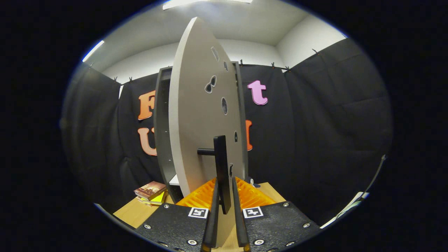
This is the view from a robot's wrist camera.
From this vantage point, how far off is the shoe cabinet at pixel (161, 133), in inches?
18.3 in or so.
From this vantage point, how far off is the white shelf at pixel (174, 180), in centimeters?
That's 45.2 cm.
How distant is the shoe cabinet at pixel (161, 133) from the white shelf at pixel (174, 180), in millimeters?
The distance is about 263 mm.
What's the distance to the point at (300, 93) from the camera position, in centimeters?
84.3 cm.
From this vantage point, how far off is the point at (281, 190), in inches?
Its depth is about 36.1 in.
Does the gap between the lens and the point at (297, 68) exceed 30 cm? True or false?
True.
